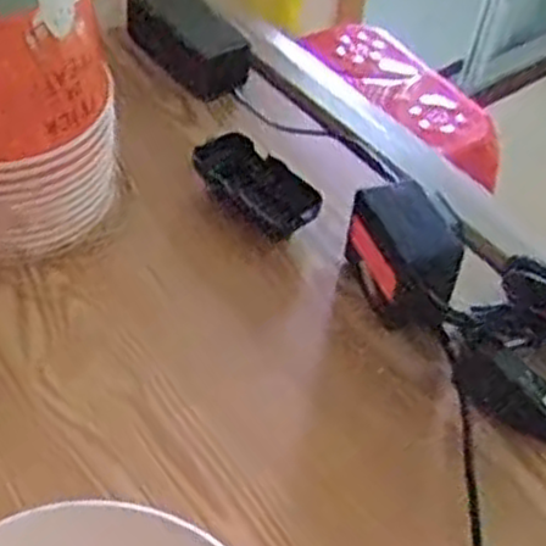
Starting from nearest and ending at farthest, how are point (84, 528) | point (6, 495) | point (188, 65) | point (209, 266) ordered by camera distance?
1. point (84, 528)
2. point (6, 495)
3. point (209, 266)
4. point (188, 65)

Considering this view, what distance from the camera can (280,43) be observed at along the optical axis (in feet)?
3.05

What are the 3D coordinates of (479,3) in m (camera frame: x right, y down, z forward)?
(0.503, -0.662, 2.331)

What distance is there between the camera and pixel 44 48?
1.877 feet

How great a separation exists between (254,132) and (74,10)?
0.24m

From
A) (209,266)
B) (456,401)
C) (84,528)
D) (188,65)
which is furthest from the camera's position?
(188,65)

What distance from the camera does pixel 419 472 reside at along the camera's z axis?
1.892ft

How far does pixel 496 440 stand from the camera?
589mm

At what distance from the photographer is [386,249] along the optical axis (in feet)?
2.10

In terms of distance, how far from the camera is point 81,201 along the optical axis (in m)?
0.67

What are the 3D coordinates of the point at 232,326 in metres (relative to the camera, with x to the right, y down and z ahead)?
(-0.029, 0.037, 0.649)

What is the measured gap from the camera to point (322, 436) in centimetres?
59.2

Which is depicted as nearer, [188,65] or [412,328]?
[412,328]

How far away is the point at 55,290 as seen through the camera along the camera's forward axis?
0.65 meters

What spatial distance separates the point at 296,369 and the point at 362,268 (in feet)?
0.32

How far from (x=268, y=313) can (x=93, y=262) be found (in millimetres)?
136

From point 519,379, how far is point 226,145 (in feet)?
0.92

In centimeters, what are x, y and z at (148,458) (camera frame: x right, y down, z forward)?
(-7.6, 11.3, 55.9)

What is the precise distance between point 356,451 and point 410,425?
38 mm

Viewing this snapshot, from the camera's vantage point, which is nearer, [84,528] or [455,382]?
[84,528]

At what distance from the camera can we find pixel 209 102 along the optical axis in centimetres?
80.2

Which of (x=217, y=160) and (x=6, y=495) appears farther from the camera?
(x=217, y=160)

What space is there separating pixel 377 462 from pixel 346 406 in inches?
1.69
